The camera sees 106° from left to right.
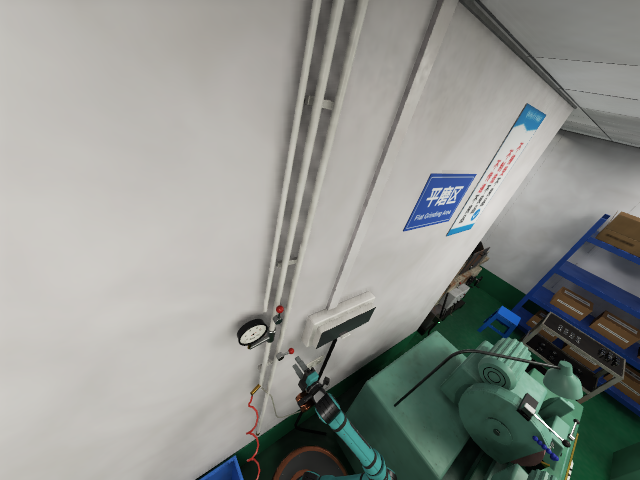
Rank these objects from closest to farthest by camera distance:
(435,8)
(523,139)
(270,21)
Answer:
(270,21)
(435,8)
(523,139)

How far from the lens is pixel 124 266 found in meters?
0.547

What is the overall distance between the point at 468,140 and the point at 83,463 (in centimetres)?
195.9

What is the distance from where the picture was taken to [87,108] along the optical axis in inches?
14.91

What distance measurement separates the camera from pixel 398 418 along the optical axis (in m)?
1.586

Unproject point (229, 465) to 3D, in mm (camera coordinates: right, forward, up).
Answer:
(-610, 1641, -1521)

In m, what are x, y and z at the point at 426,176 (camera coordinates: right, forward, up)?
(0.473, 1.081, 0.282)

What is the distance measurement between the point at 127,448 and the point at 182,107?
1.261 metres

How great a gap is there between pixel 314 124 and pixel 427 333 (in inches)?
149.02

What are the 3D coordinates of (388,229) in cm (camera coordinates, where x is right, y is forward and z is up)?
(32.5, 115.4, 5.0)

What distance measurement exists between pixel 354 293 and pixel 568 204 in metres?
4.461

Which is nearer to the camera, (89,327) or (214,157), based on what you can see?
(214,157)

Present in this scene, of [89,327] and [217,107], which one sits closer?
[217,107]

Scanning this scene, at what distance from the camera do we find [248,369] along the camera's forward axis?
1139mm

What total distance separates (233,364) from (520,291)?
525.5 centimetres

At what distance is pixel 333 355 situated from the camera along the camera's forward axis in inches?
68.25

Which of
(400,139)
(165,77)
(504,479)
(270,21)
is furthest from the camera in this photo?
(504,479)

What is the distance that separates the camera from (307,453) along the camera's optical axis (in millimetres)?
1757

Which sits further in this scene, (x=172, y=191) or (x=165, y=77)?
(x=172, y=191)

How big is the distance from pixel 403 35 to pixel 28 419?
4.514ft

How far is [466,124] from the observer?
102.9 centimetres

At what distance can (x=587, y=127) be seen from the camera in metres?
2.641

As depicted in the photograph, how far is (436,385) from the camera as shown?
72.61 inches
